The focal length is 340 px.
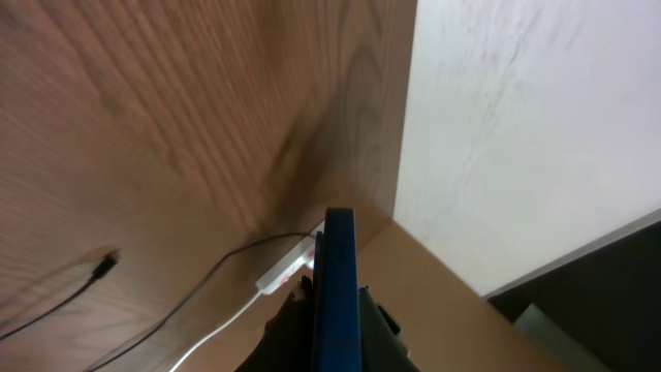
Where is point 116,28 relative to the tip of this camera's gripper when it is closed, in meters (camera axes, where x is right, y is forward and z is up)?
(-0.139, 0.119, 0.136)

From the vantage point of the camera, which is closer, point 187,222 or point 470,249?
point 187,222

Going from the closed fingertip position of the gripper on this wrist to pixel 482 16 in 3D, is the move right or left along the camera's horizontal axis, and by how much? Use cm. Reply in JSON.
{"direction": "right", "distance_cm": 16.8}

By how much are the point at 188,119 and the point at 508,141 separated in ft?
1.364

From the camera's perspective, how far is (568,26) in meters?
0.310

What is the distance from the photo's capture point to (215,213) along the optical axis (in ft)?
1.381

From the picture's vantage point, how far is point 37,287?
0.305m

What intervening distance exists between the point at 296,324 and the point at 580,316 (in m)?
0.959

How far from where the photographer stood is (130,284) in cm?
39.6

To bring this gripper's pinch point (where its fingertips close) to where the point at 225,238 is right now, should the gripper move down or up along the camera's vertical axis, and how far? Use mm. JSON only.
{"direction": "down", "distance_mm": 40}

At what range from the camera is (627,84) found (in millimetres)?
306

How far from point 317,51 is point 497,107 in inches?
10.13

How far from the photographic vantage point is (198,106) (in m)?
0.298

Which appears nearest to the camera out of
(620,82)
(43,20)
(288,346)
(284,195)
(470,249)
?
(288,346)

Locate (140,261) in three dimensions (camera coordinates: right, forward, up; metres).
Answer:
(-0.221, 0.383, -0.087)

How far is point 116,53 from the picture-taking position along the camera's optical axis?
0.224 meters

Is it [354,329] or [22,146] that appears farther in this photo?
[22,146]

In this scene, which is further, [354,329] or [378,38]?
[378,38]

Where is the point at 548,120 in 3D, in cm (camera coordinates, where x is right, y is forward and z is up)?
(25.8, 39.8, 7.9)

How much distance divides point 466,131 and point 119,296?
53.3cm

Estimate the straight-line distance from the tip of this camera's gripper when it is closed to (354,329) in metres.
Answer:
0.029

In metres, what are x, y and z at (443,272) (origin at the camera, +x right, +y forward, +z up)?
(0.342, 1.038, -0.265)

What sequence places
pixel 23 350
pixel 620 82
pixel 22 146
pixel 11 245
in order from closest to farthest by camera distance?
pixel 22 146 → pixel 11 245 → pixel 620 82 → pixel 23 350

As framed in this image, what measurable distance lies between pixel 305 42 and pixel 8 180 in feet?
0.863

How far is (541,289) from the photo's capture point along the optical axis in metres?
0.829

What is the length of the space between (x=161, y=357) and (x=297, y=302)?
2.118 feet

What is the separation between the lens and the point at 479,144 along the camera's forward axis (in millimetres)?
528
